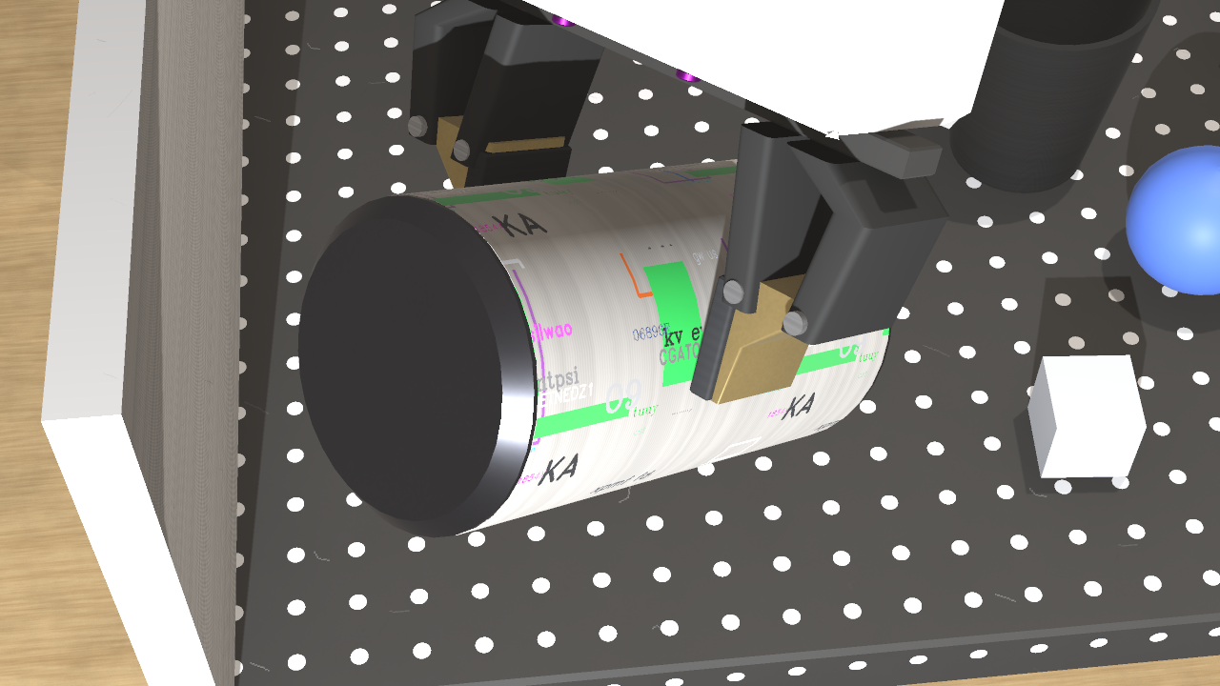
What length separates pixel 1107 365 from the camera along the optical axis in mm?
688

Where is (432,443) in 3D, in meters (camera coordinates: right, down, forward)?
(-0.033, 0.019, 0.362)

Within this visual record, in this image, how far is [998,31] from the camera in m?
0.71

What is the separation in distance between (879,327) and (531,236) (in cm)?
7.0

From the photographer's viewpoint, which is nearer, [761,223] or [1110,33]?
[761,223]

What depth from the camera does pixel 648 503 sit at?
68.9cm

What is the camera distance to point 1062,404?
2.222 feet

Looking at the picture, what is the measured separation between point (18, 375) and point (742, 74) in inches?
54.35

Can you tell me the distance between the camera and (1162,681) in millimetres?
1453

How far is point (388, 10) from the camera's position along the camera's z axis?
2.767ft

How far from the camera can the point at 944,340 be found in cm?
73.4

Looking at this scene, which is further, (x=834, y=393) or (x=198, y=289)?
(x=198, y=289)

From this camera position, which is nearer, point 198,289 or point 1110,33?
point 198,289

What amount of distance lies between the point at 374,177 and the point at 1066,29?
0.29 meters

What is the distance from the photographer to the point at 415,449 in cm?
36.5

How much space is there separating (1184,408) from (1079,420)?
0.06 meters

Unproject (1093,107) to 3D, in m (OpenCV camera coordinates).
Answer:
(0.185, -0.090, 0.737)
